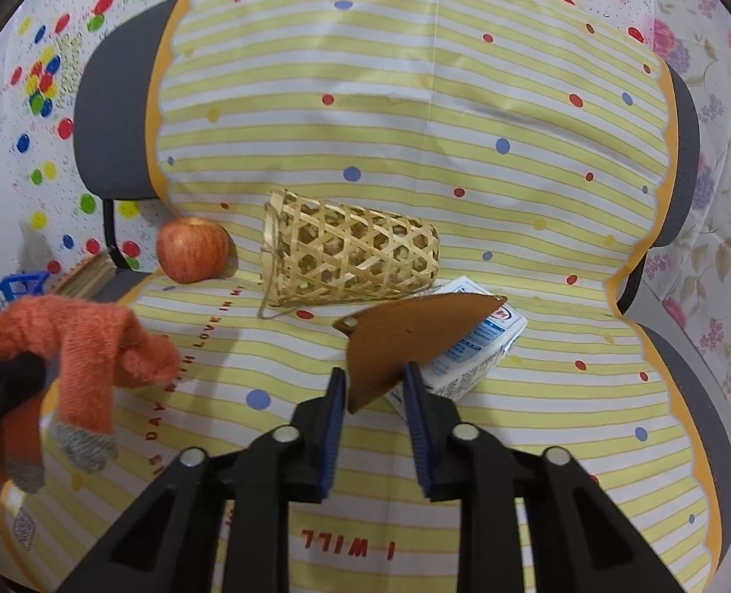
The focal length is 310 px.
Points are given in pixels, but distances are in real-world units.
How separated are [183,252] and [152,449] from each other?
0.188m

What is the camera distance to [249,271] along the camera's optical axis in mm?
320

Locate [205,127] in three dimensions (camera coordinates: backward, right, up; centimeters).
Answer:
(-22.5, -14.8, 15.7)

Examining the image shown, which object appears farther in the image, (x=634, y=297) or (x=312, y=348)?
(x=634, y=297)

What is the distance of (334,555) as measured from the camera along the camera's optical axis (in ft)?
0.331

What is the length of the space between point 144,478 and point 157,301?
18.4 cm

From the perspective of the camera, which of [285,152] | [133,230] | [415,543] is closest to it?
[415,543]

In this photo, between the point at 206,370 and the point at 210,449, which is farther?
the point at 206,370

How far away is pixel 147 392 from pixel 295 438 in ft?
0.539

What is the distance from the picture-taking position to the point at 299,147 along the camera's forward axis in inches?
9.02

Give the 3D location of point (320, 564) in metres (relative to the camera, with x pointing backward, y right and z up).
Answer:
(-0.097, -0.021, -0.119)

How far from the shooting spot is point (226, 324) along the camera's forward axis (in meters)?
0.226

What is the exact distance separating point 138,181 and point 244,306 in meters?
0.212

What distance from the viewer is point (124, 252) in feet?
1.526

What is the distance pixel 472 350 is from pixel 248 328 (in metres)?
0.161

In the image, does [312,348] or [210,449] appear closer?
[210,449]

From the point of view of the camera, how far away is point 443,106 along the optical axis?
207 millimetres

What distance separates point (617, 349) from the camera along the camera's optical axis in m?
0.227

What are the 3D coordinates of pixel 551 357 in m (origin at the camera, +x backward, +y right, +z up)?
(-0.222, 0.158, -0.051)

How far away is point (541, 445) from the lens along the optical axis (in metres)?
0.155

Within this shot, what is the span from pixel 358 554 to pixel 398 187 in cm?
26.1

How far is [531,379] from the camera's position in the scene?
202mm

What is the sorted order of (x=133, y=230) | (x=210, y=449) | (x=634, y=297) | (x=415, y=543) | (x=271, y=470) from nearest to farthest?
(x=271, y=470)
(x=415, y=543)
(x=210, y=449)
(x=634, y=297)
(x=133, y=230)
